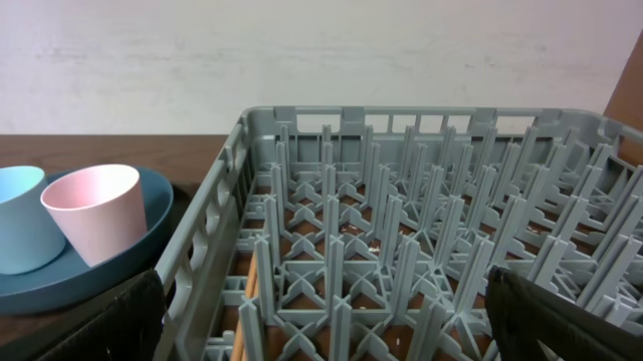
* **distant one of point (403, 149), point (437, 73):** point (437, 73)
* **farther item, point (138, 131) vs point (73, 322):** point (138, 131)
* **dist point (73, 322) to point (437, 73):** 23in
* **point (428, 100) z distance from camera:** 23in
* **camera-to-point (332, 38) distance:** 21in
